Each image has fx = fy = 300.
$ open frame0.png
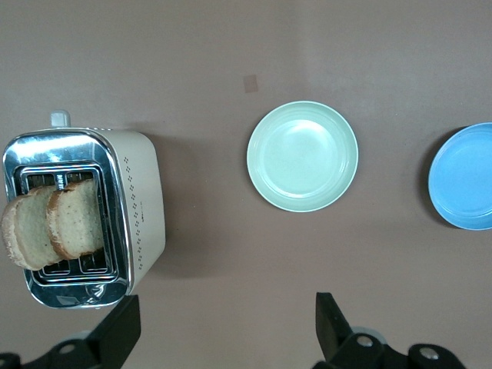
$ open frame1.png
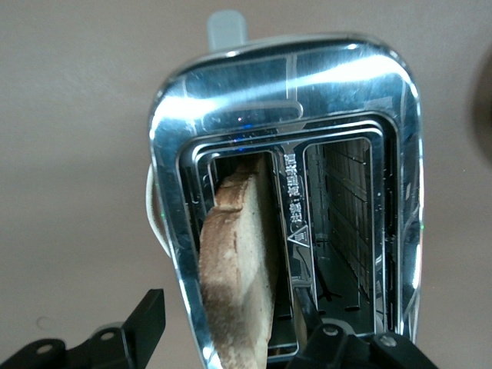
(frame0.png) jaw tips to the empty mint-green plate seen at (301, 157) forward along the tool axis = 39 cm.
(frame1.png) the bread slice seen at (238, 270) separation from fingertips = 4 cm.
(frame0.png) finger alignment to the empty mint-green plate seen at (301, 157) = Right by 11 cm; up by 8 cm.
